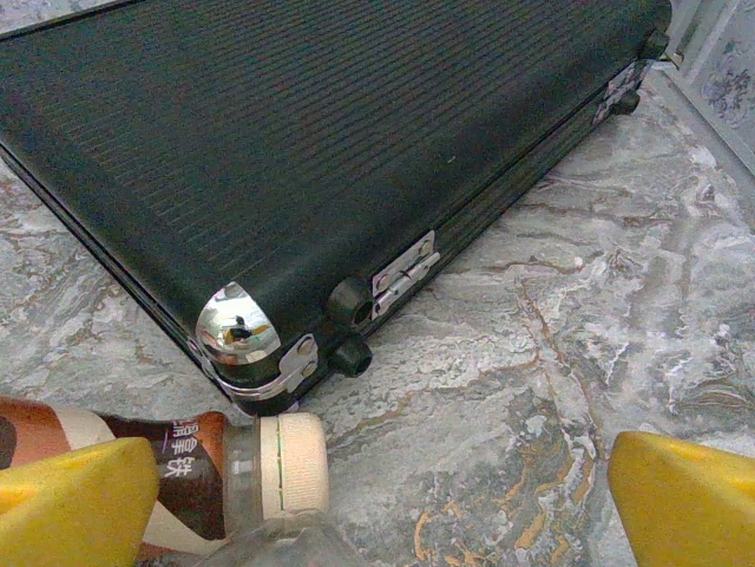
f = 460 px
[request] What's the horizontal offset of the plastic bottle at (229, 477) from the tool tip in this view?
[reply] 4.1 cm to the left.
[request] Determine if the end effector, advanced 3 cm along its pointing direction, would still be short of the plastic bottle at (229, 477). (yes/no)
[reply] No.
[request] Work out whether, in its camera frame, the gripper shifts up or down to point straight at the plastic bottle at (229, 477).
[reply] Down.
